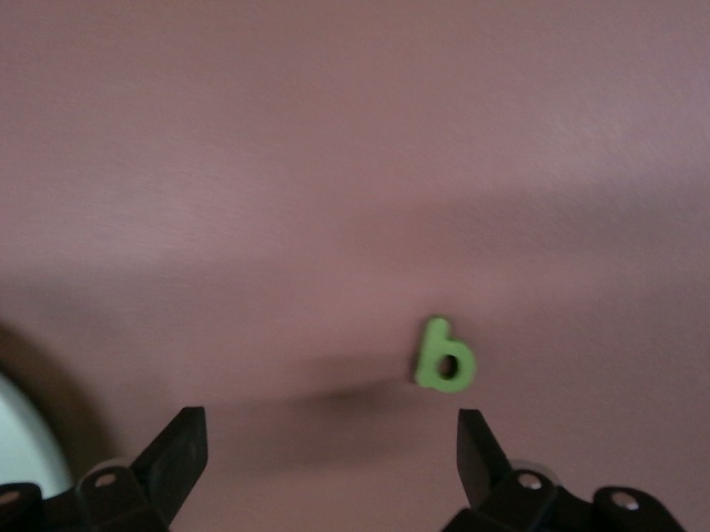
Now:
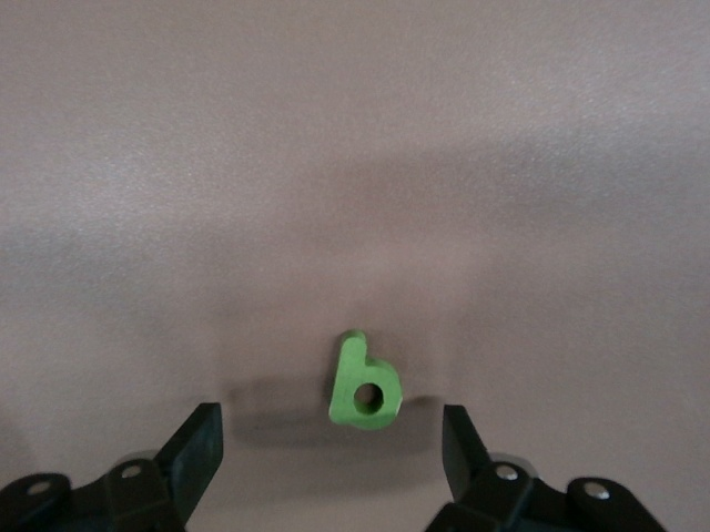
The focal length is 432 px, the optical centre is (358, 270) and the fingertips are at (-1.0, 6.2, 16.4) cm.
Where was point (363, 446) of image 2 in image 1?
[441, 407]
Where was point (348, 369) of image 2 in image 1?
[432, 343]
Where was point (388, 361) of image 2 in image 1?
[464, 340]
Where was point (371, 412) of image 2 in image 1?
[450, 378]
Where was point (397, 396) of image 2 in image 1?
[473, 367]
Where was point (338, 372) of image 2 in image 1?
[424, 345]
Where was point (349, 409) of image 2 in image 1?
[432, 375]
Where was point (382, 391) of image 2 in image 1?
[460, 362]
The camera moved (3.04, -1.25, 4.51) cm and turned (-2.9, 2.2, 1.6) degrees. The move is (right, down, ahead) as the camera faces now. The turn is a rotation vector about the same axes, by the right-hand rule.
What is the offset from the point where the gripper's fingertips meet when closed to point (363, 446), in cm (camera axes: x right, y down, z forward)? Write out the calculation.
Same point in image 1: (441, 407)
Lens distortion: small
With the camera's turn undone = (441, 407) rotated by (2.9, -2.2, -1.6) degrees = (426, 380)
Parallax in y = 380 − 446 = -66 px
Pixels from centre = 380 − 270 = 110 px
Depth = (focal length × move down − pixels from centre × move ahead) ÷ parallax = (432 × (-1.25) − 110 × 4.51) ÷ (-66) = (-540 − 496.1) ÷ (-66) = -1036.1 ÷ (-66) = 15.7 cm
Right of the camera = (x − centre x) × depth ÷ focal length = (363 − 358) × 15.7 ÷ 432 = 0.2 cm
Down from the camera = (y − centre y) × depth ÷ focal length = (446 − 270) × 15.7 ÷ 432 = 6.4 cm
Offset = (right, down, depth) − fingertips = (0.2, 6.4, 15.7) − (-1.0, 6.2, 16.4) = (1.2, 0.2, -0.7) cm
Between the fingers? yes
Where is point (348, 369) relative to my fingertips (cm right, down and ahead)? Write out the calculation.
Same point in image 1: (432, 343)
Lens distortion: small
With the camera's turn undone = (432, 343) rotated by (2.9, -2.2, -1.6) degrees = (416, 318)
Parallax in x = 416 − 348 = 68 px
Pixels from centre = 416 − 358 = 58 px
Depth = (focal length × move right − pixels from centre × move ahead) ÷ parallax = (432 × 3.04 − 58 × 4.51) ÷ 68 = (1313.28 − 261.58) ÷ 68 = 1051.7 ÷ 68 = 15.5 cm
Right of the camera = (x − centre x) × depth ÷ focal length = (348 − 358) × 15.5 ÷ 432 = -0.4 cm
Down from the camera = (y − centre y) × depth ÷ focal length = (369 − 270) × 15.5 ÷ 432 = 3.6 cm
Offset = (right, down, depth) − fingertips = (-0.4, 3.6, 15.5) − (-1.0, 6.2, 16.4) = (0.6, -2.6, -0.9) cm
Between the fingers? no
